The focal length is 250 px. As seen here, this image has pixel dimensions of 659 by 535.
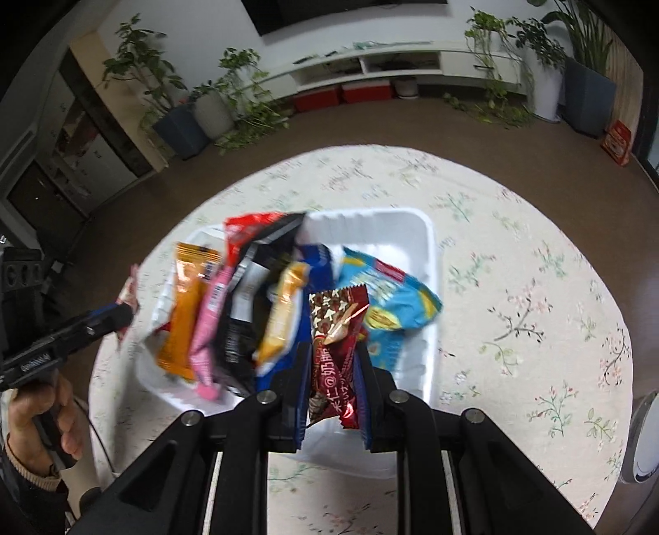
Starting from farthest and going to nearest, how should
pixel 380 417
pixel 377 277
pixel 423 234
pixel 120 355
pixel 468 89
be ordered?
pixel 468 89, pixel 120 355, pixel 423 234, pixel 377 277, pixel 380 417

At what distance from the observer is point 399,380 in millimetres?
162

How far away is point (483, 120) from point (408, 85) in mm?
565

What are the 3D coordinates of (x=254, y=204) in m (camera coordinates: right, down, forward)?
(-0.101, -0.109, 0.313)

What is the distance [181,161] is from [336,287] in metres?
2.727

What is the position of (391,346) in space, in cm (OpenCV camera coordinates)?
(3.9, 3.9, 15.5)

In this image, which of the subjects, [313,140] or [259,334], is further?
[313,140]

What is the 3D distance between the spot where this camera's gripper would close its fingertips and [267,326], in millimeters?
54

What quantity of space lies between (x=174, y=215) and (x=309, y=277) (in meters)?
1.727

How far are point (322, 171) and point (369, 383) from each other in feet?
0.927

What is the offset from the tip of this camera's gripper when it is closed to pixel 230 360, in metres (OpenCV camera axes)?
(-0.067, 0.013, 0.023)

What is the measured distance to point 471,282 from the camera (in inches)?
7.13

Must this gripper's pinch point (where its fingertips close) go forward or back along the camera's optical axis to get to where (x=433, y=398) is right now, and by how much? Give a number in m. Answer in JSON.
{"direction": "forward", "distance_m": 0.021}

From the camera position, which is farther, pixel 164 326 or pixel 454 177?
pixel 454 177

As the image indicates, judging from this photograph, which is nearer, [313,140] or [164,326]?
[164,326]

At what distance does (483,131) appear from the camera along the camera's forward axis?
961mm

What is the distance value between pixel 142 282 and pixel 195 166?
1.934 metres

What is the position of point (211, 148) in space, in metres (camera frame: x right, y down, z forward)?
(-1.057, -1.228, 1.833)

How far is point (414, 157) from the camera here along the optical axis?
267 mm

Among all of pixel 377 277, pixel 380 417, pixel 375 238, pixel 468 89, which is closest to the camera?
pixel 380 417

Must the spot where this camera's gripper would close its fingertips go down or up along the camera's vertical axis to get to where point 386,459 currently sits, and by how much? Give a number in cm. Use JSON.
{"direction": "down", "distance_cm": 6.3}

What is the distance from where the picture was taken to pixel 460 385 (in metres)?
0.149

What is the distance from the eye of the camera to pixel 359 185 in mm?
267

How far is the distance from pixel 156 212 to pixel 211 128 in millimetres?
824

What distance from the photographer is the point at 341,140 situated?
3.975 feet

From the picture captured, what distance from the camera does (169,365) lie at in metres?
0.188

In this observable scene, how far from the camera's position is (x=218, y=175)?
145.6 cm
